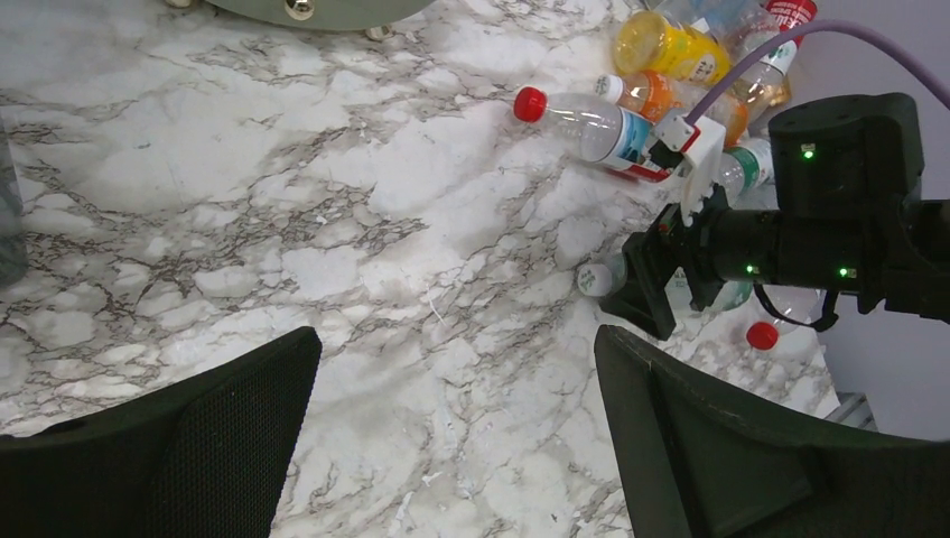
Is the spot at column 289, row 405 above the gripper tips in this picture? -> No
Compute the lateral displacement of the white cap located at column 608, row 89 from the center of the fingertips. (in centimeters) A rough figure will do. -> Right by 15 cm
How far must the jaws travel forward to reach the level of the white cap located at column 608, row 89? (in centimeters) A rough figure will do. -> 40 cm
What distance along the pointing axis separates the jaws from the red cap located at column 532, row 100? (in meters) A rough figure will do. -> 0.33 m
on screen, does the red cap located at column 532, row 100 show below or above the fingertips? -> Above
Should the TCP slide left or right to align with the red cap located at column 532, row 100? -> Right
